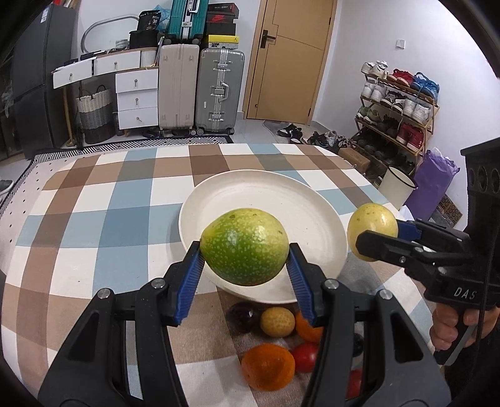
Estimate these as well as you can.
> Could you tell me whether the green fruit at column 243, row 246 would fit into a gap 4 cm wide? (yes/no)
No
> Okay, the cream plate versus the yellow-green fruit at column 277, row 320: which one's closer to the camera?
The yellow-green fruit
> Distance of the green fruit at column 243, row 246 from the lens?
11 cm
